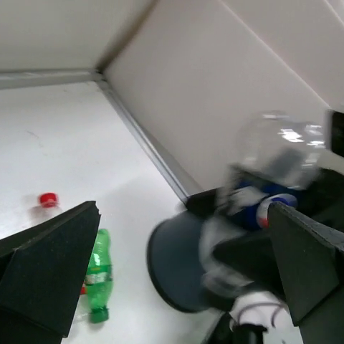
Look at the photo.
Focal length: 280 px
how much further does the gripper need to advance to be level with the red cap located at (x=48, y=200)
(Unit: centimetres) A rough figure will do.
20
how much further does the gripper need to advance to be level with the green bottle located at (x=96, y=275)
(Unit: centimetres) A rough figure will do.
9
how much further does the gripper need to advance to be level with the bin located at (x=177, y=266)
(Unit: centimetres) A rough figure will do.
13
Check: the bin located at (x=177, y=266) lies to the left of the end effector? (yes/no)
Yes
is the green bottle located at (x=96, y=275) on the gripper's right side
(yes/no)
No
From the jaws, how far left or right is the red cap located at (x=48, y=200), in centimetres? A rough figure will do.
25 to the left
